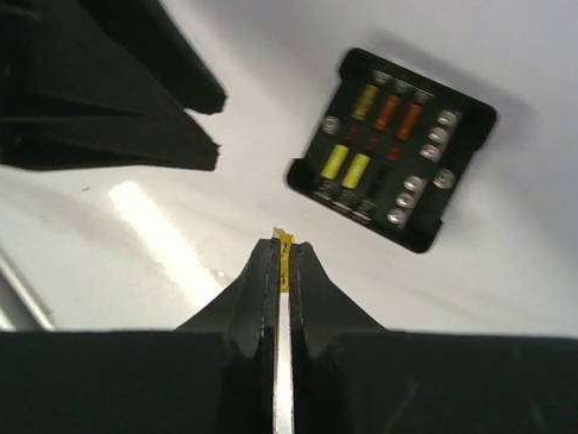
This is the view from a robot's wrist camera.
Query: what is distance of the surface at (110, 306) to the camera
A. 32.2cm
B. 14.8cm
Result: A
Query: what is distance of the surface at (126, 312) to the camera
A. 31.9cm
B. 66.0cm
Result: A
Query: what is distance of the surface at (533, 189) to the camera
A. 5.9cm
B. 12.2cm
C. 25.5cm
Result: C
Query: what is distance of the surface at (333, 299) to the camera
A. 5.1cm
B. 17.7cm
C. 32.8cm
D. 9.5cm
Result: D
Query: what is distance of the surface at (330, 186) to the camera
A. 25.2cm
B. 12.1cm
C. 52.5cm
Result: A
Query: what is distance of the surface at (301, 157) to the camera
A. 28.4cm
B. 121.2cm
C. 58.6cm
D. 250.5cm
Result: A
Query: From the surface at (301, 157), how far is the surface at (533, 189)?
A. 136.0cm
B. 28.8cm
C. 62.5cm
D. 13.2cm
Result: D
